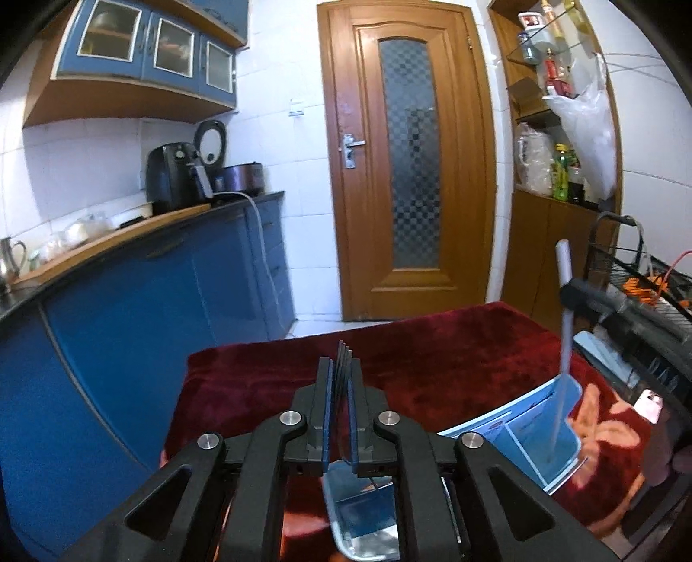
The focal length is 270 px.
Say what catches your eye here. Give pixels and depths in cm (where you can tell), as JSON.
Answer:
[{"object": "wooden door", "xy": [406, 159], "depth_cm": 115.9}, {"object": "organizer", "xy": [367, 509]}, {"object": "dark red cloth", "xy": [432, 367], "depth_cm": 33.1}, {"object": "fork", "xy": [343, 361]}]

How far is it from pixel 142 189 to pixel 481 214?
1669mm

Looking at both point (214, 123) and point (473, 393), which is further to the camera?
point (214, 123)

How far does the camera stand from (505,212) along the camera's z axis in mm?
1156

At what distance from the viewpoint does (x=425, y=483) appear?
0.045 meters

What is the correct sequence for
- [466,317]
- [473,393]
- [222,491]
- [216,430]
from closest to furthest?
[222,491], [216,430], [473,393], [466,317]

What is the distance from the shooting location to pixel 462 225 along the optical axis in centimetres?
125.7

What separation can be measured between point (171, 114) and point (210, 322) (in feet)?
3.448

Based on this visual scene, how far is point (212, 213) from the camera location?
2.444 feet

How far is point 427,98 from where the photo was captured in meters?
0.999

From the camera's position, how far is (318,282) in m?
1.525

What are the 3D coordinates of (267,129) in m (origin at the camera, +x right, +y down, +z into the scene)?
(-0.383, -0.874, 1.172)

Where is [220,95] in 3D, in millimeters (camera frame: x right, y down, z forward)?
(-590, -989, 943)

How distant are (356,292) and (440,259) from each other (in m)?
0.499

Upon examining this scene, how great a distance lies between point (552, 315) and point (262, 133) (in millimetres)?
1583

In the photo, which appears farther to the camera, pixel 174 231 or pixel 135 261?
pixel 174 231

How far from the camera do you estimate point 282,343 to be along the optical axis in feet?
1.317

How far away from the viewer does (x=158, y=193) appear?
0.782m
